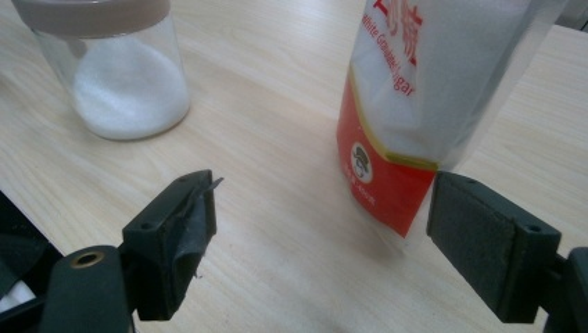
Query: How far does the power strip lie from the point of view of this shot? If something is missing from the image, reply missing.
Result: missing
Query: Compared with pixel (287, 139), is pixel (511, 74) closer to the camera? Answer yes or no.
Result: yes
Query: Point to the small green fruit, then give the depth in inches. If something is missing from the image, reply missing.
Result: missing
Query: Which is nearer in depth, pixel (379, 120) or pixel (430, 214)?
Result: pixel (430, 214)
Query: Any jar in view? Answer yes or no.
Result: yes
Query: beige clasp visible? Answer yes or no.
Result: no
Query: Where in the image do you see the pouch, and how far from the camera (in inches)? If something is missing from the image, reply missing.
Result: (416, 104), 4.6 inches
